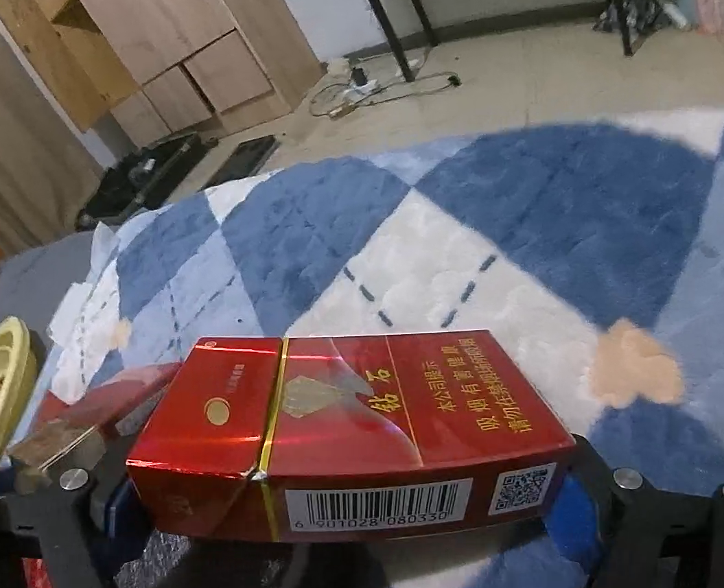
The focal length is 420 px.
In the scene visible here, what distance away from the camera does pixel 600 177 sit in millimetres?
145

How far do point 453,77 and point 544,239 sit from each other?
1.387 metres

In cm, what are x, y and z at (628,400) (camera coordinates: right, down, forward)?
(7.5, 3.1, 9.9)

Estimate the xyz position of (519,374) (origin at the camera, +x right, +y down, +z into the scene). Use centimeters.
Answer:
(4.0, 2.1, 10.2)

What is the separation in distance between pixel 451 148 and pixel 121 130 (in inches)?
102.98

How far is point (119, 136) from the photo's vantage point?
7.086 feet

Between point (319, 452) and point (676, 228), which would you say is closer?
point (319, 452)

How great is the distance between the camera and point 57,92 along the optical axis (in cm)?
162.3

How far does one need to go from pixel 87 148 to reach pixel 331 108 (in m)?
1.587

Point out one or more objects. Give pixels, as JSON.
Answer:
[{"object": "dark grey roll", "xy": [221, 582]}]

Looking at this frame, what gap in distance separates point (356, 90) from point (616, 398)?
1.646 m

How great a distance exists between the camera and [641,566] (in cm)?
4.7

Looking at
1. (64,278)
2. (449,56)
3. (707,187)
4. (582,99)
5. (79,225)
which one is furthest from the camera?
(79,225)

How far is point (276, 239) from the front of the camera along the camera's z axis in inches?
8.92

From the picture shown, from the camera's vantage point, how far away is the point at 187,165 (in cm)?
181.5

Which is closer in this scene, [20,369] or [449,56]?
[20,369]

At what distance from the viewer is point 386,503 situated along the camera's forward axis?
75mm

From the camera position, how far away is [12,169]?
1.587 m
